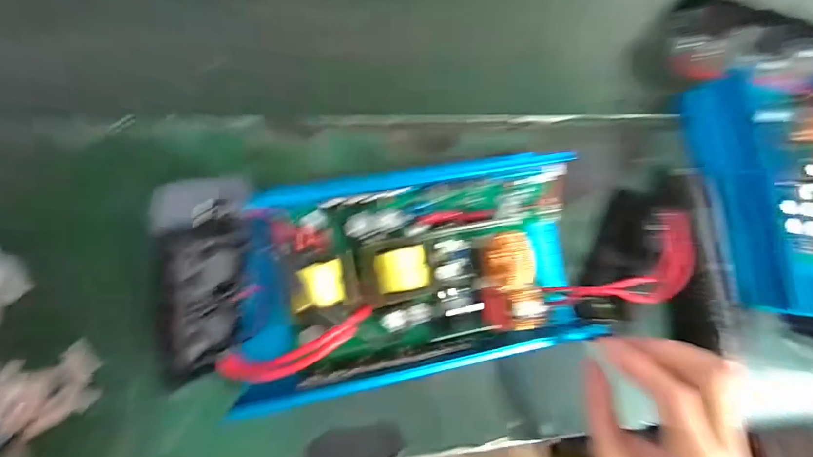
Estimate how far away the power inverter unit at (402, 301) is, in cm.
25.9
